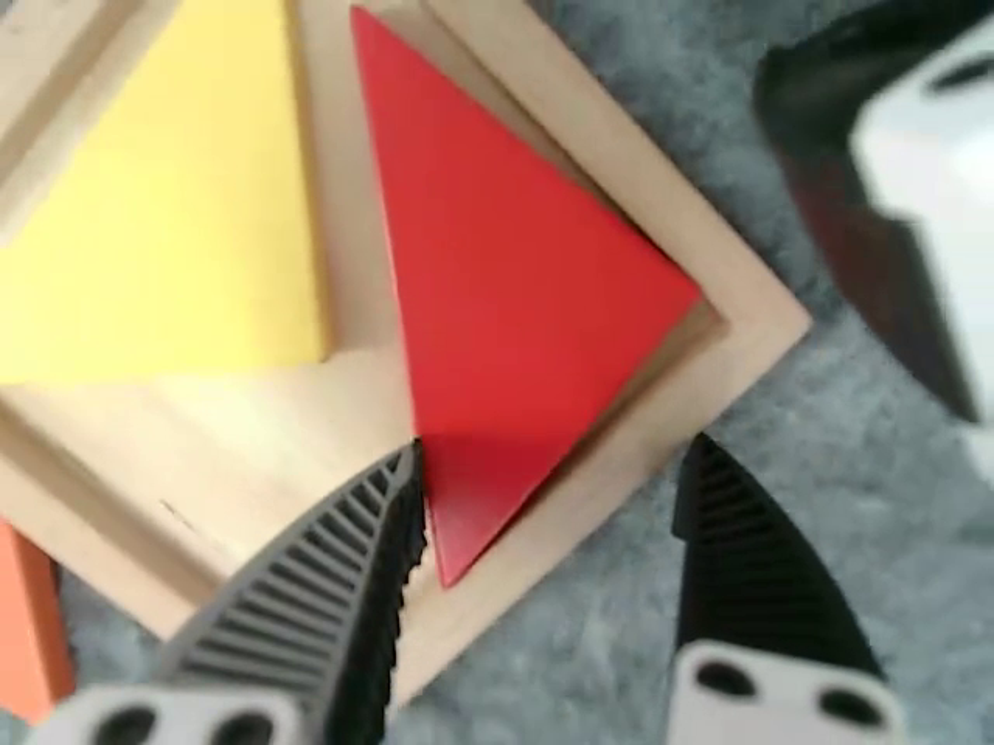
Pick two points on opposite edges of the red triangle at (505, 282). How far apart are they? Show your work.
Real span ≈ 4.4 cm
Opposite edges: (398, 299), (667, 257)
Span in the image = sqrt((667 - 398)^2 + (299 - 257)^2) = 272 px
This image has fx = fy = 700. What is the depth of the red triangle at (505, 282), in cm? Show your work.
Distance = focal length * real span / span in the image = 700 * 4.4 / 272 = 11.3 cm
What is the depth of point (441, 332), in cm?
11.4
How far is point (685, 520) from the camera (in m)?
0.10
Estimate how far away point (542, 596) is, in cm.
13.9
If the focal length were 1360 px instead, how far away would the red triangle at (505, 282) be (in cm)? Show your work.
Distance = focal length * real span / span in the image = 1360 * 4.4 / 272 = 22.0 cm
